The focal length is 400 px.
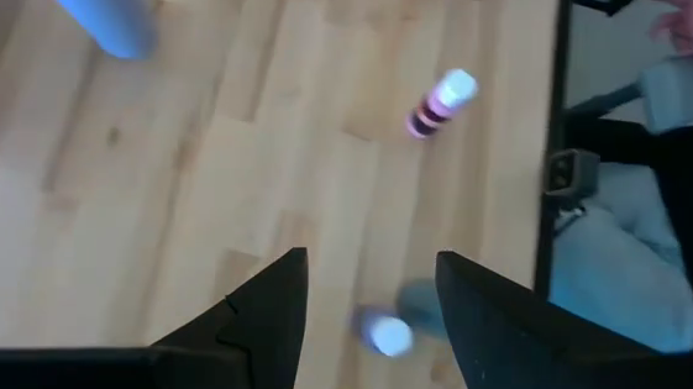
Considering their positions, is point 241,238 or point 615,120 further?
point 615,120

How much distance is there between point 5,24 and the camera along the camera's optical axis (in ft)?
1.252

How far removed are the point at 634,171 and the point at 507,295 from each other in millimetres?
771

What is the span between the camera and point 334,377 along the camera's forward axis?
1.224 ft

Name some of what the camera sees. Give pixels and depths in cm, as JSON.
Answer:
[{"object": "white-capped bottle", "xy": [390, 336], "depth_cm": 29.2}, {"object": "seated person", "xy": [680, 45], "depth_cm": 58.9}]

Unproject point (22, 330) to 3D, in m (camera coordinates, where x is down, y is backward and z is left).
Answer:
(0.118, -0.336, 0.281)

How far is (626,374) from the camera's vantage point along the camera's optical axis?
0.150 ft

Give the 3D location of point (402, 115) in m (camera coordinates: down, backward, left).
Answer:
(-0.086, -0.436, -0.060)

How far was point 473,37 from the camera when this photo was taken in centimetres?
47.0

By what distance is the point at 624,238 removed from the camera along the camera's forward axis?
0.555 meters

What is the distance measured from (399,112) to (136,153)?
0.271 meters

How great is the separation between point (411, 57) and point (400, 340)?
30.7 centimetres

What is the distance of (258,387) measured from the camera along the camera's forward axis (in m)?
0.064

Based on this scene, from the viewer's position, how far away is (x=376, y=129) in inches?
16.84

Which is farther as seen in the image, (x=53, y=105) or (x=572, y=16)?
(x=572, y=16)

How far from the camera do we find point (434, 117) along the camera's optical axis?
1.255ft

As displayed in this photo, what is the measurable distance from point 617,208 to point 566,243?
0.211m

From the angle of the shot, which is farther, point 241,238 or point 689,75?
point 689,75
